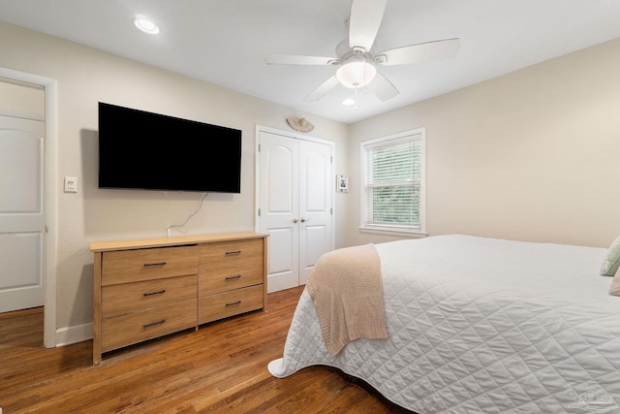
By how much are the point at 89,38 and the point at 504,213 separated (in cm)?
393

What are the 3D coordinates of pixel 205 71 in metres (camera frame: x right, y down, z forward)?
(-1.02, -1.32, 2.46)

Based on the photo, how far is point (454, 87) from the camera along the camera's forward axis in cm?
275

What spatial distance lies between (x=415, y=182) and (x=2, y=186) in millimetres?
4499

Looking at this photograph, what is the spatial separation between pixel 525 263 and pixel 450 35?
66.7 inches

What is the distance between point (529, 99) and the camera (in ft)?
7.66

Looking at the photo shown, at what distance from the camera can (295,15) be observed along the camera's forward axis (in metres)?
1.72

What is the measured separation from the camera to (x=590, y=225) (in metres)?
2.04

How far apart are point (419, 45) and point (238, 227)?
7.76ft

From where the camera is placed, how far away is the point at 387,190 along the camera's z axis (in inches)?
140

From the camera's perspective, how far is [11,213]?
2588 millimetres

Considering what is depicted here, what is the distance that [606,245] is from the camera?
6.46 feet

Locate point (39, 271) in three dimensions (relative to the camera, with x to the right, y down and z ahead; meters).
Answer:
(-2.92, 0.70, 2.72)

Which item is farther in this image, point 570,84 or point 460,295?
point 570,84

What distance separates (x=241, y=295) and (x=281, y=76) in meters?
2.19

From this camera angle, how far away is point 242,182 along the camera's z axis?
2.93 m

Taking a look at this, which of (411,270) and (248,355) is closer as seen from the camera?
(411,270)

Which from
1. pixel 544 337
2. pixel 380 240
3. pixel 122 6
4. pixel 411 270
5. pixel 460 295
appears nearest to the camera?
pixel 544 337

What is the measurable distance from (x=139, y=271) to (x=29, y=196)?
194 cm

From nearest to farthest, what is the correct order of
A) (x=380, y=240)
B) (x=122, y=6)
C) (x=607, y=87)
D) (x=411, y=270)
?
(x=411, y=270) → (x=122, y=6) → (x=607, y=87) → (x=380, y=240)

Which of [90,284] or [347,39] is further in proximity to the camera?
[90,284]

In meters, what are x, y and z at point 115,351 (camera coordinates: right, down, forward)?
(-1.43, 1.06, 1.86)

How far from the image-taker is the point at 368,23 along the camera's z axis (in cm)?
135
